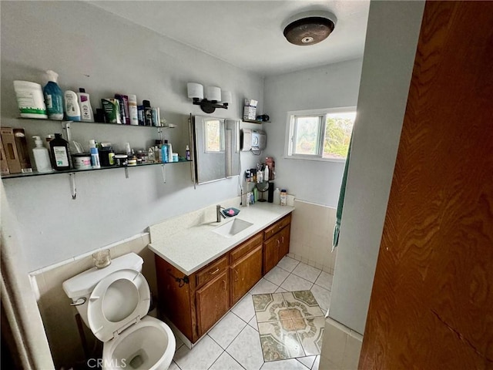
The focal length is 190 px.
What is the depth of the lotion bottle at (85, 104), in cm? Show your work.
Endpoints: (82, 87), (88, 121)
Physical size ~ 20.7 cm
Size in pixels = sqrt((88 - 82)**2 + (121 - 87)**2) = 35 px
Depth = focal length * physical size / size in pixels = 190 * 20.7 / 35 = 112.4 cm
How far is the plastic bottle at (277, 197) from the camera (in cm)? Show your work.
Endpoints: (277, 187), (276, 204)
Physical size ~ 24.2 cm
Size in pixels = sqrt((277 - 276)**2 + (204 - 187)**2) = 17 px
Depth = focal length * physical size / size in pixels = 190 * 24.2 / 17 = 270.5 cm
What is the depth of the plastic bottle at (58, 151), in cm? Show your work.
Endpoints: (56, 133), (62, 170)
Physical size ~ 21.0 cm
Size in pixels = sqrt((62 - 56)**2 + (170 - 133)**2) = 37 px
Depth = focal length * physical size / size in pixels = 190 * 21.0 / 37 = 107.8 cm
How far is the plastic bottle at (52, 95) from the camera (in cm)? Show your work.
Endpoints: (48, 69), (58, 120)
Physical size ~ 27.5 cm
Size in pixels = sqrt((58 - 48)**2 + (120 - 69)**2) = 52 px
Depth = focal length * physical size / size in pixels = 190 * 27.5 / 52 = 100.5 cm
